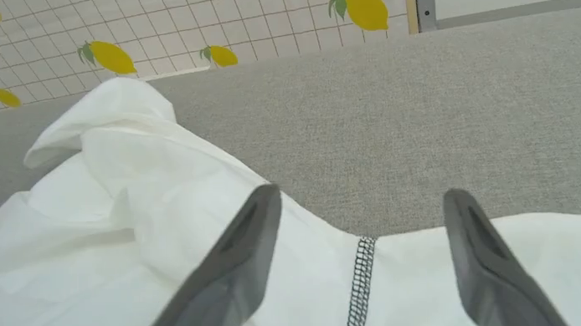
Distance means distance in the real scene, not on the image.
The point at (19,97) and the point at (257,161) sit about 1.078 metres from each other.
The point at (163,157) and the point at (104,18) sit about 0.836 metres from each other.
The point at (17,128) and the point at (337,63) sit about 0.301 metres from each other.
In this image, the depth of the point at (337,63) is roughly 0.342 metres.
Seen from the camera, the point at (104,18) lies further off than the point at (257,161) by about 0.679 metres.
Of the point at (163,157) and the point at (17,128), the one sitting further away is the point at (17,128).
The camera depth at the point at (19,97) is 1.100 metres.
The estimated depth of the point at (439,287) from the camera is 0.154 metres.
